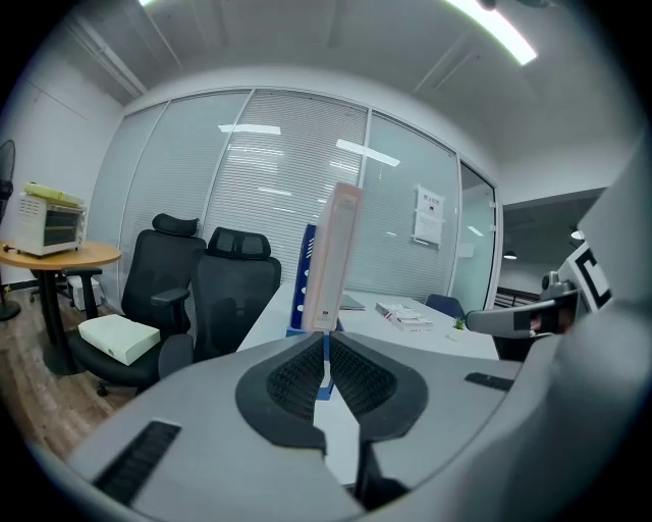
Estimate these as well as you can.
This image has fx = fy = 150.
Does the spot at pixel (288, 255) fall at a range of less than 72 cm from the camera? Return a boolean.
False
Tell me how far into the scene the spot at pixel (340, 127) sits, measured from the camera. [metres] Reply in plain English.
The distance between the lens and the spot at pixel (340, 127) is 1.047 m.
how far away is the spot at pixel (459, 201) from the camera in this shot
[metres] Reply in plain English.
The distance between the lens and the spot at pixel (459, 201) is 1.254 m.
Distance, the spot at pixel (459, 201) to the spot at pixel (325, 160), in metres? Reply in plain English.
A straight line from the spot at pixel (459, 201) to the spot at pixel (325, 160) would be 1.435 m long.
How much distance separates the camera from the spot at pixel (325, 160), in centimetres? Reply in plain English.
Along the camera's viewing axis, the spot at pixel (325, 160) is 104.3 cm out.
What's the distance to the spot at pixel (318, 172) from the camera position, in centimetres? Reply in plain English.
The spot at pixel (318, 172) is at a depth of 104.0 cm.
